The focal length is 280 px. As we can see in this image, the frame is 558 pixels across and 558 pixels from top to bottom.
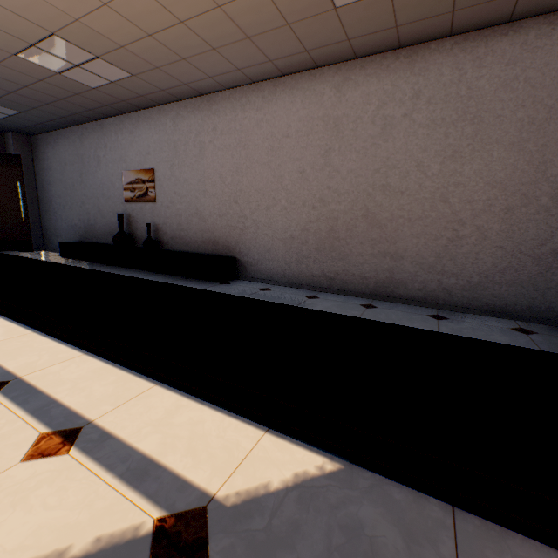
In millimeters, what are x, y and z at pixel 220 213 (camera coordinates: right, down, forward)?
(-1017, -1137, 4820)

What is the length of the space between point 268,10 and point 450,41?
6.50 feet

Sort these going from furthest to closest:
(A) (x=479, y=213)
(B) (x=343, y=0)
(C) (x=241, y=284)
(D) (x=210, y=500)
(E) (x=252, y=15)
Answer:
(C) (x=241, y=284) → (A) (x=479, y=213) → (E) (x=252, y=15) → (B) (x=343, y=0) → (D) (x=210, y=500)

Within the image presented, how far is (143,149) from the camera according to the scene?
17.9 ft

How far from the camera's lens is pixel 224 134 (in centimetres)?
454

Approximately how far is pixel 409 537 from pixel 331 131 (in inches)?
158

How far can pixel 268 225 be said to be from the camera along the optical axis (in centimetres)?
441

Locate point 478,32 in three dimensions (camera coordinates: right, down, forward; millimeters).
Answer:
(2071, -2561, 2900)

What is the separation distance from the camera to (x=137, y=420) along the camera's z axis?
1351 millimetres

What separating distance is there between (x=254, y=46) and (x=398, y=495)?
426cm

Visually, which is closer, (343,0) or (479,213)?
(343,0)

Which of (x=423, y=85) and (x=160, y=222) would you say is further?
(x=160, y=222)

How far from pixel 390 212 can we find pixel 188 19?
306 centimetres

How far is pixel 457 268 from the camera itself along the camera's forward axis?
10.8 ft

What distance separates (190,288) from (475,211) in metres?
3.71

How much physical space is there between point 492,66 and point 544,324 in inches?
109

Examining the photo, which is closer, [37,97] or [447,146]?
[447,146]

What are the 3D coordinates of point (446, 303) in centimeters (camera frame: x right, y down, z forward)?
(205, 30, 341)

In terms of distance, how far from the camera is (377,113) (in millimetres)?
3453

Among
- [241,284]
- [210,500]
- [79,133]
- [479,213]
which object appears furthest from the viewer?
[79,133]

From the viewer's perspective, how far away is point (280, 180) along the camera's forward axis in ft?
13.8

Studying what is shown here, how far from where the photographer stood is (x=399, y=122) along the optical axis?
3.35m

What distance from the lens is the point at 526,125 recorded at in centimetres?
284
